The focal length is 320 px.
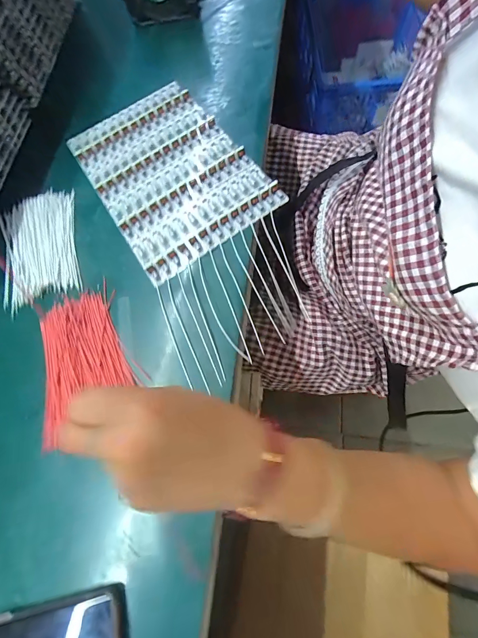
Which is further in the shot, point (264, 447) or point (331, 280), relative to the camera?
point (331, 280)

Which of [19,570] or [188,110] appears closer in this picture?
[19,570]

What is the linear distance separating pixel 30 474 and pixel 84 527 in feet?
0.25

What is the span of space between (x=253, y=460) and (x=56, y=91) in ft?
2.19

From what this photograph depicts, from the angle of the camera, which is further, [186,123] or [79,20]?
[79,20]

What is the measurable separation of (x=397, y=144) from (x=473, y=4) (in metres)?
0.08

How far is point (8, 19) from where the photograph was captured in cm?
43.3

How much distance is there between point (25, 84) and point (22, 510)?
57.5 cm

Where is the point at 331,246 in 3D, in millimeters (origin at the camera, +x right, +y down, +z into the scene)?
(122, -97, 415)

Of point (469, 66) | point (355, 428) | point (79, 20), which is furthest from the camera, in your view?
point (355, 428)

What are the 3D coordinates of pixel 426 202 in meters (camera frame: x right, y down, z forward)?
(0.129, -0.081, 0.212)

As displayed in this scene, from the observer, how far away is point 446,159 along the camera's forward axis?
0.657ft

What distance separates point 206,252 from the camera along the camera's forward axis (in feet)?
1.23

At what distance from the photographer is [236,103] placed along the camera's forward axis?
0.45 meters

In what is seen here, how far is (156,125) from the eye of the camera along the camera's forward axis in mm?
455

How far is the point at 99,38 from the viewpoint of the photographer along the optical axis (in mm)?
579

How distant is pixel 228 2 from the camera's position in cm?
52.0

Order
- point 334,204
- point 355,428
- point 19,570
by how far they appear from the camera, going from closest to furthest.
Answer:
point 19,570
point 334,204
point 355,428

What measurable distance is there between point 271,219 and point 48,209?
299 millimetres

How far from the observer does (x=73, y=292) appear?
1.275 ft

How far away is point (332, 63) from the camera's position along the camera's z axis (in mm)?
1283

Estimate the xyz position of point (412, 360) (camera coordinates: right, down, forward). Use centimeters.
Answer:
(16.1, 3.8, 29.9)

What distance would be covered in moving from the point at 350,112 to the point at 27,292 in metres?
1.02
